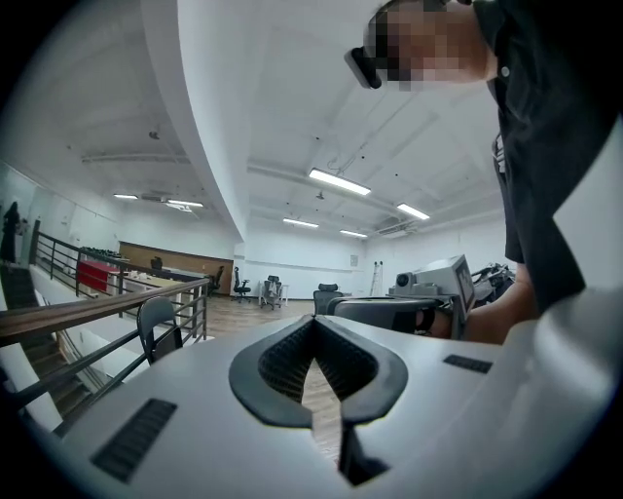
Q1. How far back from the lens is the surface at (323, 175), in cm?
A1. 223.9 cm

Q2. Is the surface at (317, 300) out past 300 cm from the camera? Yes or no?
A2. No

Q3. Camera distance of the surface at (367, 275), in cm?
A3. 639.8 cm

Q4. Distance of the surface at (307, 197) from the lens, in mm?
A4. 4275 mm

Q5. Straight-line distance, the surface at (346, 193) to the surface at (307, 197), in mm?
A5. 1174 mm

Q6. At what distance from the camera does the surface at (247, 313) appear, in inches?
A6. 137.3 in

